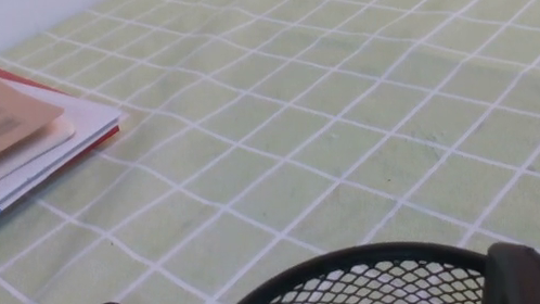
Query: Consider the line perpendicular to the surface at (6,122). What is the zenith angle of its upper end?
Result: 4°
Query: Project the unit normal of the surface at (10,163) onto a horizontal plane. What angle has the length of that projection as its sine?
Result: 33°
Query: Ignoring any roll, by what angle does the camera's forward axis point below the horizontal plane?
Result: 34°
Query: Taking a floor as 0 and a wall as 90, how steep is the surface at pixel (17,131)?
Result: 5°
